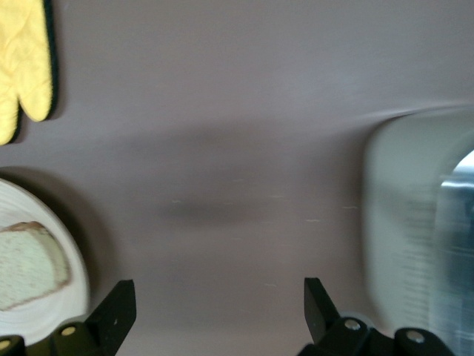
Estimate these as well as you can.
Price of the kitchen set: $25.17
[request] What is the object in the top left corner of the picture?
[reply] It is a yellow glove with dark edging.
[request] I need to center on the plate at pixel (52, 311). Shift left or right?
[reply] left
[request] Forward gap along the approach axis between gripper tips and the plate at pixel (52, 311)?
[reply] approx. 0.248 m
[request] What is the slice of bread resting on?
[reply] On a white plate.
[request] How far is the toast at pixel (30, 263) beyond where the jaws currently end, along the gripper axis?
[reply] approx. 0.240 m
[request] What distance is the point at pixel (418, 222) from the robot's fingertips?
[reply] approx. 0.151 m
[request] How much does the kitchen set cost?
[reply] The kitchen set costs $25.17.
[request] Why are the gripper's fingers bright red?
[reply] They aren't red; they are black.
